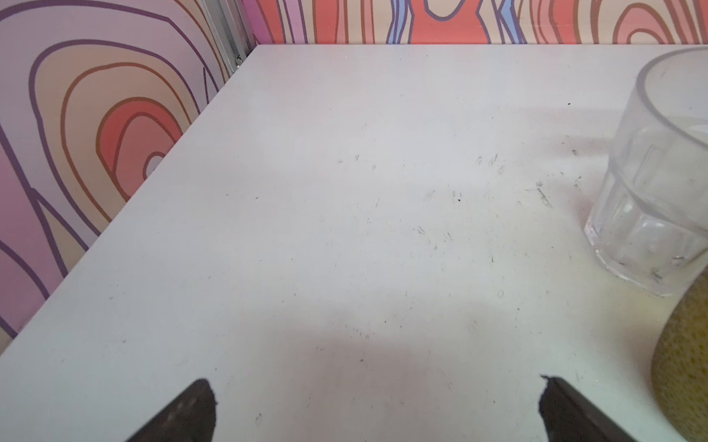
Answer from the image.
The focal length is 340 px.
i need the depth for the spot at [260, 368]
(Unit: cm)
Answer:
18.0 centimeters.
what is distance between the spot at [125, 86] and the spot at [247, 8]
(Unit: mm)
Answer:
188 millimeters.
